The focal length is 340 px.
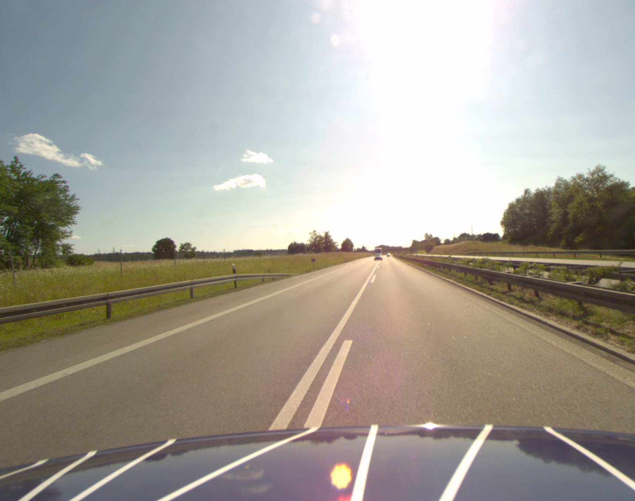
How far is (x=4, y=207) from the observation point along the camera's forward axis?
39.7 metres

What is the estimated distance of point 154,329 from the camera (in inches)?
362

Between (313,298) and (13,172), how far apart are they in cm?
4926

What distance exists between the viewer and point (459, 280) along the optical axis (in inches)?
596

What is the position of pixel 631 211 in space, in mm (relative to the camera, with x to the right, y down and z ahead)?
(60943, -7701, 55978)

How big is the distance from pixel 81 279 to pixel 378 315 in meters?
17.7

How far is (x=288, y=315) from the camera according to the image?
31.9ft

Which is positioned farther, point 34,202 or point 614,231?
point 614,231

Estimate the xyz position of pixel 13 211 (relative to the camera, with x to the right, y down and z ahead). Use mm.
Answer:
(-29538, -3843, 39808)

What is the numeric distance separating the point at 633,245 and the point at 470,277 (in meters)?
60.3

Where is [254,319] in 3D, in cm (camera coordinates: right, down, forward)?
(-157, 188, 945)

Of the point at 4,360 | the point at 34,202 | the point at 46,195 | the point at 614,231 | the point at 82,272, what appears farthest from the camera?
the point at 614,231

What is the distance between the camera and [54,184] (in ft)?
151

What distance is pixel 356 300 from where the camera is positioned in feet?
39.0

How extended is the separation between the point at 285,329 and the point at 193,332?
2187mm

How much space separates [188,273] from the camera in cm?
2359

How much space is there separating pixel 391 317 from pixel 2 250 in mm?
46080

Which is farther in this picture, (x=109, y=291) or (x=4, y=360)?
(x=109, y=291)

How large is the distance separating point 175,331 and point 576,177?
256ft

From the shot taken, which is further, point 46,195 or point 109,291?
point 46,195

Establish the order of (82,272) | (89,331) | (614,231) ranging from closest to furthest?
1. (89,331)
2. (82,272)
3. (614,231)

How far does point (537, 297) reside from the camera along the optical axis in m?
8.01

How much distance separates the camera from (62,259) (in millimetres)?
53040
